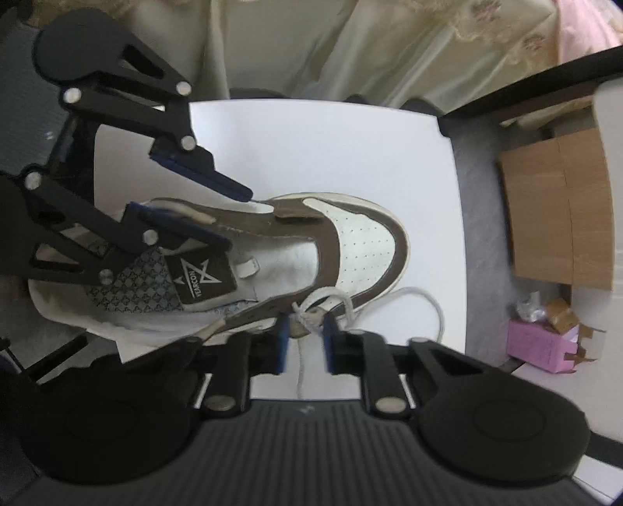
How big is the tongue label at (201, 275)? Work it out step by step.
Real span ≈ 3.6 cm
Opposite edges: (194, 250), (209, 299)
Span in the image = √((209 - 194)² + (299 - 250)²) = 51 px
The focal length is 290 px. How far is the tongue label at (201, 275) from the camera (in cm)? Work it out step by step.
Distance from the camera = focal length · real span / span in the image = 290 · 3.6 / 51 = 20.5 cm
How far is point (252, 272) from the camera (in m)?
0.192
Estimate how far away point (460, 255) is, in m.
0.302
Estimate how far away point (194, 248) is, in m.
0.189
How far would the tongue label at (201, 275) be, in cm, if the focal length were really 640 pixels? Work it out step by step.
Distance from the camera = focal length · real span / span in the image = 640 · 3.6 / 51 = 45.2 cm
